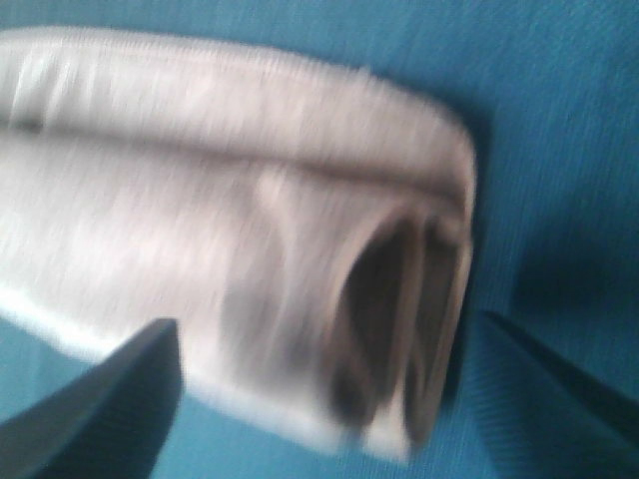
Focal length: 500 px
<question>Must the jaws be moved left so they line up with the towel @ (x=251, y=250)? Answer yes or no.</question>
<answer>yes</answer>
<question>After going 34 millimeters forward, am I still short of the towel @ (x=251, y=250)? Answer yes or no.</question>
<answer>no</answer>
